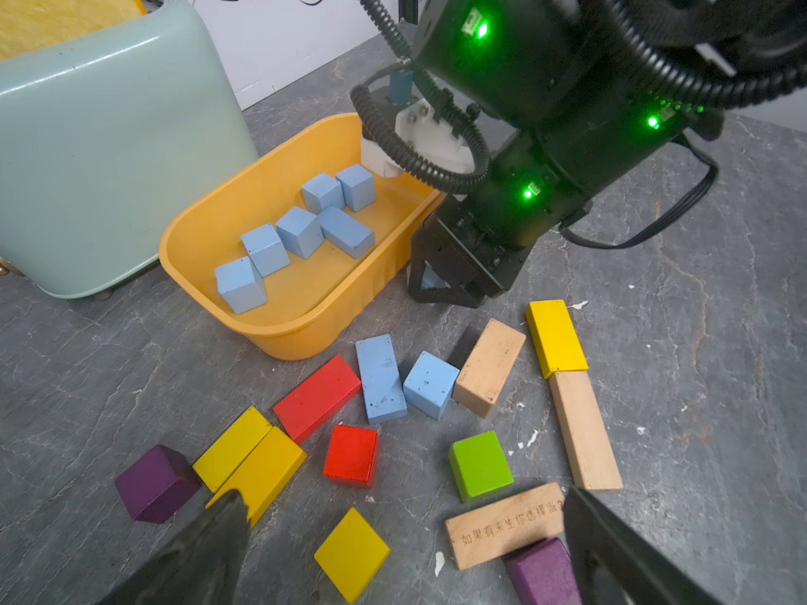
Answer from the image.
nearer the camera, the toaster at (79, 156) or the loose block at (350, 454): loose block
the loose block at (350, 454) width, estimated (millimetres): 32
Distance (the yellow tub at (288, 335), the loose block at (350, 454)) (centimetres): 8.3
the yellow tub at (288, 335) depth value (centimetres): 23.1
